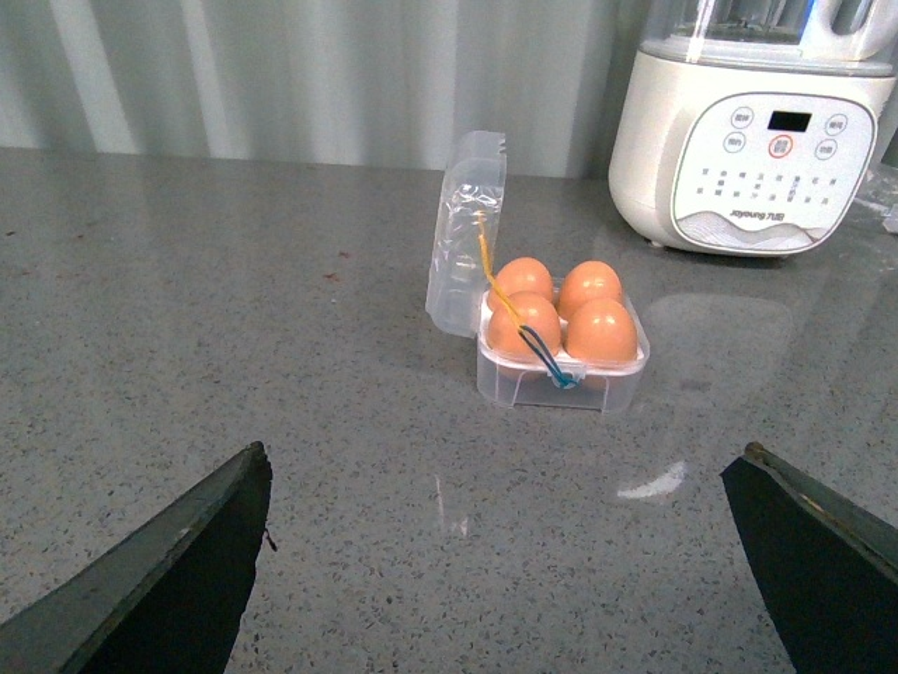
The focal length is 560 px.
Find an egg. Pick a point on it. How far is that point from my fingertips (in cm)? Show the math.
Where the fingertips would meet: at (497, 463), depth ≈ 10.2 cm
Egg: at (591, 280), depth ≈ 35.0 cm
Ahead = object depth − fingertip depth = 35.0 − 10.2 = 24.8 cm
Right of the fingertips ≈ 8.1 cm
Down from the fingertips ≈ -6.2 cm
Distance = √(ahead² + right² + down²) = √(24.8² + 8.1² + (-6.2)²) = 26.8 cm
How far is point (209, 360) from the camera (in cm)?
35.7
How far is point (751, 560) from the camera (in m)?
0.094
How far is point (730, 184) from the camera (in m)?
0.475
